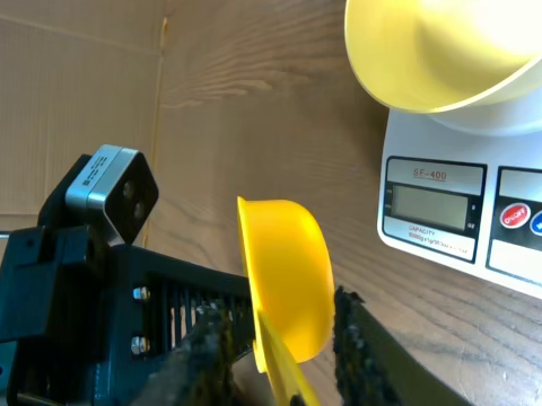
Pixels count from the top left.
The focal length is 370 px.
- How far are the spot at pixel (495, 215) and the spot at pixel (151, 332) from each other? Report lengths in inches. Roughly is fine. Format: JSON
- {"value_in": 7}
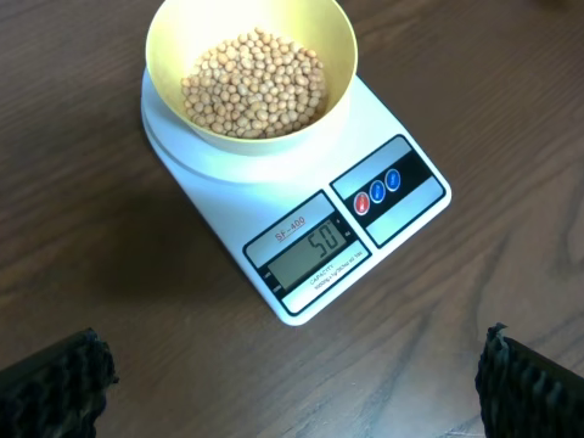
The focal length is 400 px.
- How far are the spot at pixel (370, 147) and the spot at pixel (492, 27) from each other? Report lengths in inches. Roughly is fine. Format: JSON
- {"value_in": 7}
